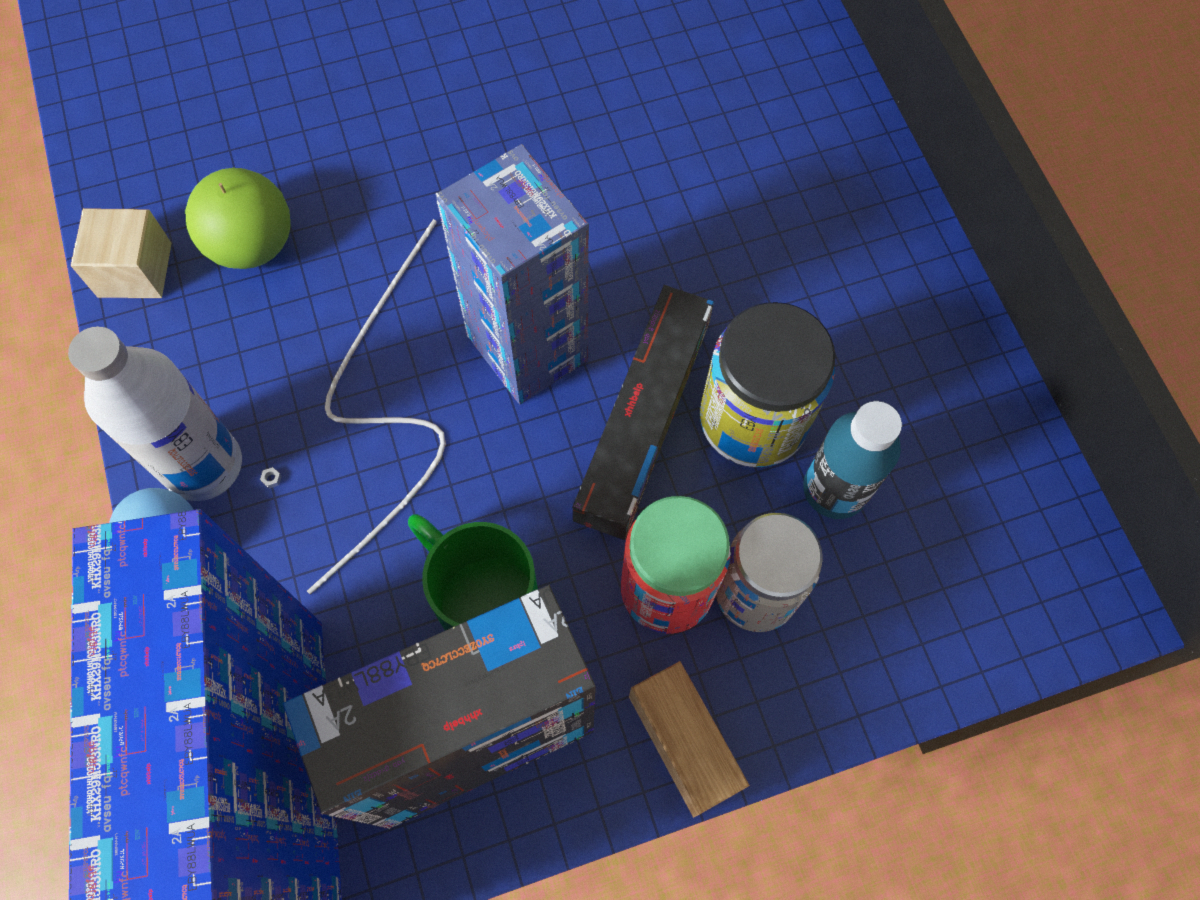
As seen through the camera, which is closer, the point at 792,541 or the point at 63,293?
the point at 792,541

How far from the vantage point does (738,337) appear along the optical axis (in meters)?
0.741

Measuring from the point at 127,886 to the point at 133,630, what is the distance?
114 mm

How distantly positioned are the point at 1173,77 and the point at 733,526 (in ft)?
4.866

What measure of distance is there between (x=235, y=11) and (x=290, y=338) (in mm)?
343

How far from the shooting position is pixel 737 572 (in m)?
0.706

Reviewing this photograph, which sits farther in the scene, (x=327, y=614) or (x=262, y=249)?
(x=262, y=249)

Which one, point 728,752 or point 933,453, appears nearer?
point 728,752

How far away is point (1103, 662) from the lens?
781mm

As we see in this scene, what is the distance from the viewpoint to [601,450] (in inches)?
31.39

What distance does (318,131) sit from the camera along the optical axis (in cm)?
94.1

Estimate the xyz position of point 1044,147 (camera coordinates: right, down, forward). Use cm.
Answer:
(72.2, -49.1, 176.0)

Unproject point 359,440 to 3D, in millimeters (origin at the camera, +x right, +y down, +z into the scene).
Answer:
(-186, -7, 837)

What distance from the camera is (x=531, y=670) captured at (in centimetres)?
57.2

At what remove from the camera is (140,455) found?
2.394ft

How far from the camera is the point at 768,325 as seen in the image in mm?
745

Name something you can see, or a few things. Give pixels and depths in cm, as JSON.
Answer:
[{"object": "bottle", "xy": [155, 415], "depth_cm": 69.1}]

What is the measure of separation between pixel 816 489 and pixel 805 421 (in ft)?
0.200
